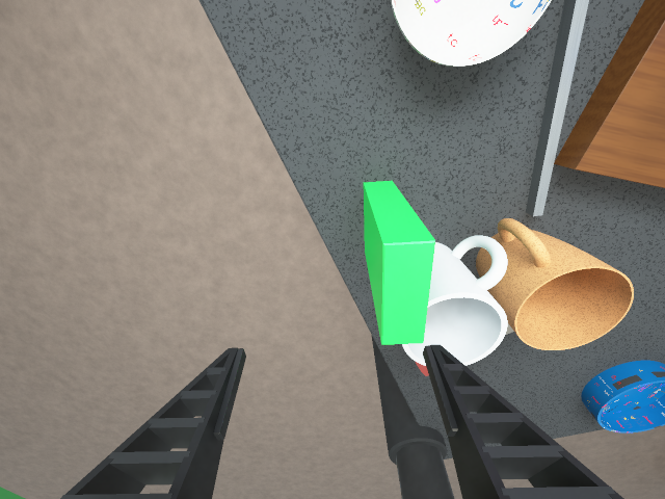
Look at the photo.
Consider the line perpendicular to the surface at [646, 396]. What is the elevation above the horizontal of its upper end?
90 deg
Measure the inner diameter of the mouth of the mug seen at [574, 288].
8 cm
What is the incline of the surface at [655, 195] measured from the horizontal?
0 deg
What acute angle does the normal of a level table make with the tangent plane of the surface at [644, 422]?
1 deg
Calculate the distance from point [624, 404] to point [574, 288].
29 cm
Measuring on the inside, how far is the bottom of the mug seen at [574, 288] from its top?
8 cm
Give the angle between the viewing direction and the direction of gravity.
28 deg
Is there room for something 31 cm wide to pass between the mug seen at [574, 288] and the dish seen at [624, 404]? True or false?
False
